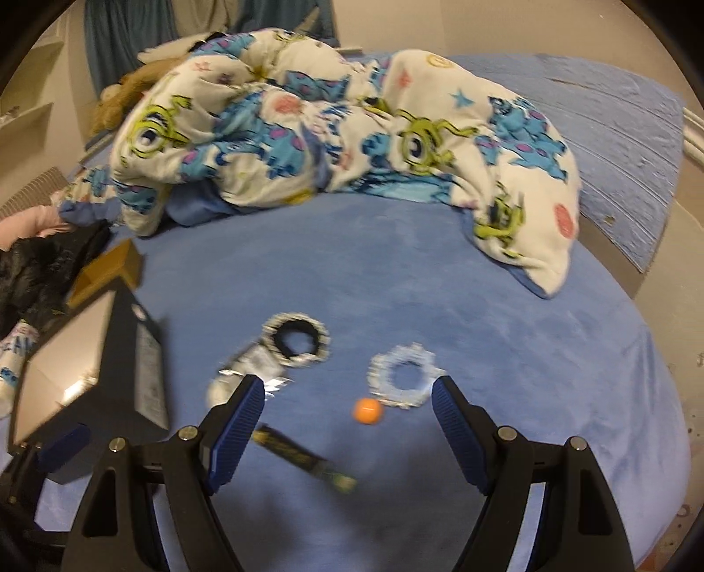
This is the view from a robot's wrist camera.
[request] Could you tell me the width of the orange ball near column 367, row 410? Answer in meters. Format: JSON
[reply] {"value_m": 0.026}
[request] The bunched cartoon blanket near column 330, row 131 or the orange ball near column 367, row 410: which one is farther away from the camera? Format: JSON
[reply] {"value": "bunched cartoon blanket"}
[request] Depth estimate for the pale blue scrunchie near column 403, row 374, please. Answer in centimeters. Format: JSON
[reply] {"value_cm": 25.4}
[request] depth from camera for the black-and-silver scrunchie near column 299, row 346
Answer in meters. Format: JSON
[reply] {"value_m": 0.300}
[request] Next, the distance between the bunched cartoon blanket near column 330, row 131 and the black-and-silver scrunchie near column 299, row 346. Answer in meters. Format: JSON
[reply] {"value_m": 0.505}
